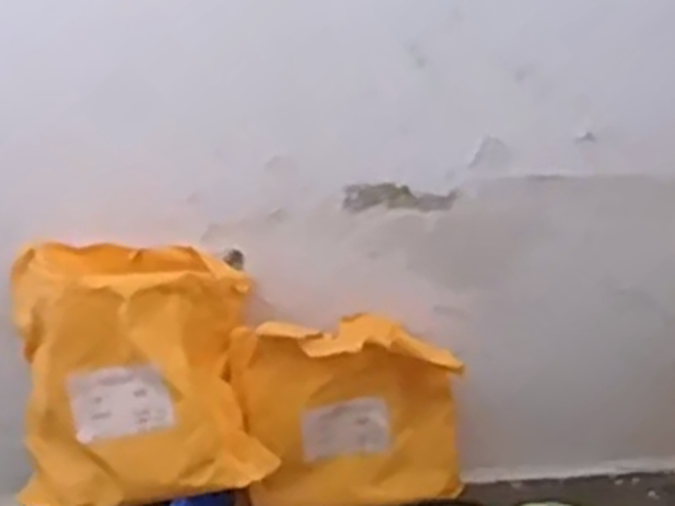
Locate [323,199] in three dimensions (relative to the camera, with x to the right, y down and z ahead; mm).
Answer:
(-9, -40, 794)

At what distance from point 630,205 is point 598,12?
0.15 metres

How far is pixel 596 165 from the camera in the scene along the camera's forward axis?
2.477 ft

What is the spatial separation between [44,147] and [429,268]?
12.14 inches

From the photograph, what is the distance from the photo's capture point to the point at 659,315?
0.80 m

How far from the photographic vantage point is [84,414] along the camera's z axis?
2.534ft

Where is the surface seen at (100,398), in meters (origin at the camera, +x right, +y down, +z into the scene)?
(-0.168, 0.107, 0.771)

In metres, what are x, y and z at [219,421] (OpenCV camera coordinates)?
(-0.085, 0.126, 0.776)

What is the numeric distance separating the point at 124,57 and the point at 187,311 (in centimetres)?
19.0

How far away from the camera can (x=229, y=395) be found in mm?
807

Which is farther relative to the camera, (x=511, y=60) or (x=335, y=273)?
(x=335, y=273)

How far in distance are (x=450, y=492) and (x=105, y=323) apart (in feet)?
1.02

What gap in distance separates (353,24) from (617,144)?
20.9 cm

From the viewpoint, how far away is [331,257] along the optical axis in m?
0.81

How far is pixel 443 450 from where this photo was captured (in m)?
0.84

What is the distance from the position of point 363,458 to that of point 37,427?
246 mm

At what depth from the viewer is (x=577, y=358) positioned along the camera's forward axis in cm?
82.1

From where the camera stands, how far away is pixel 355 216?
2.607 ft

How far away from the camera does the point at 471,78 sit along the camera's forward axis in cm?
74.7
